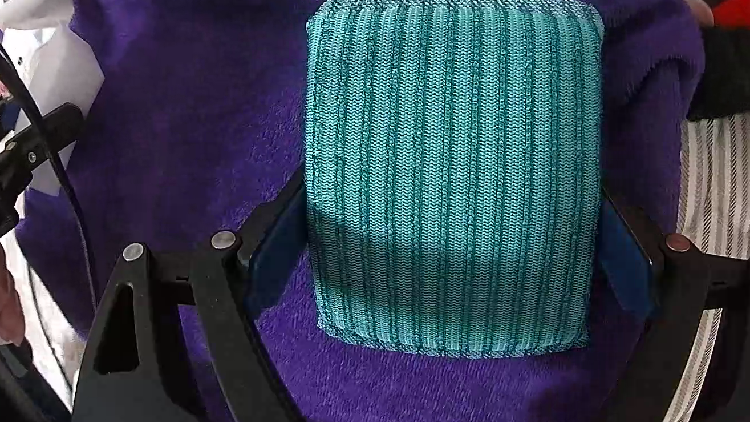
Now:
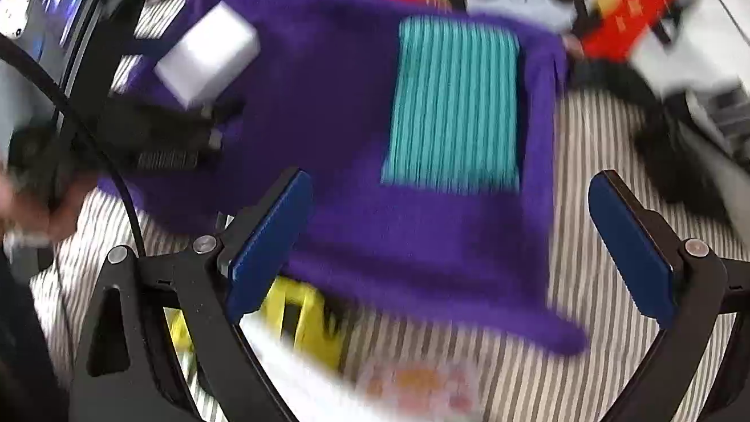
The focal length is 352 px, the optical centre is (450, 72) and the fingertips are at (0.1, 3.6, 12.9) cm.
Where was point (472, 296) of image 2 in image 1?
out of view
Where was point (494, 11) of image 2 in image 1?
out of view
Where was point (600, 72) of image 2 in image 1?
[742, 58]
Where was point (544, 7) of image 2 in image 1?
out of view
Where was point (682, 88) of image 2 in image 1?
out of view
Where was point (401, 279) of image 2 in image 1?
out of view
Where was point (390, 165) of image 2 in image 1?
[331, 300]
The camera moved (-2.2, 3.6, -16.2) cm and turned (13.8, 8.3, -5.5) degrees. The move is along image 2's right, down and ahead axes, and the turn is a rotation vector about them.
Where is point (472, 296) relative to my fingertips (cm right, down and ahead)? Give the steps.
Same point in image 1: out of view, so can't triangulate
Estimated depth ≈ 16.6 cm
Right of the camera ≈ 1.2 cm
Down from the camera ≈ 12.4 cm
Offset = (right, down, depth) - fingertips = (1.2, 12.4, 16.6) - (0.1, 3.6, 12.9) = (1.1, 8.8, 3.7) cm
Between the fingers? no
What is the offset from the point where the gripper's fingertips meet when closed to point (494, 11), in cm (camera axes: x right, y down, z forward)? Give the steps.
Same point in image 1: out of view, so can't triangulate
Estimated depth ≈ 27.8 cm
Right of the camera = (x - centre x) * depth / focal length = (494 - 450) * 27.8 / 352 = 3.5 cm
Down from the camera = (y - centre y) * depth / focal length = (11 - 72) * 27.8 / 352 = -4.8 cm
Offset = (right, down, depth) - fingertips = (3.5, -4.8, 27.8) - (0.1, 3.6, 12.9) = (3.4, -8.4, 14.9) cm
Between the fingers? no
